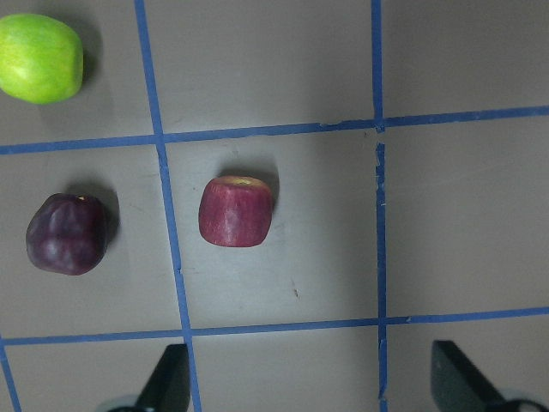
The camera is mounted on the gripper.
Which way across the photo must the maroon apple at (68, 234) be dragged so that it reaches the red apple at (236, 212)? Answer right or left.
Right

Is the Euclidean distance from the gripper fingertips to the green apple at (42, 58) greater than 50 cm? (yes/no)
No

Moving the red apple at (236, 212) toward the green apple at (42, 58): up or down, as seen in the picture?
Up

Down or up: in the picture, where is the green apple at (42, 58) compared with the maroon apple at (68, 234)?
Up

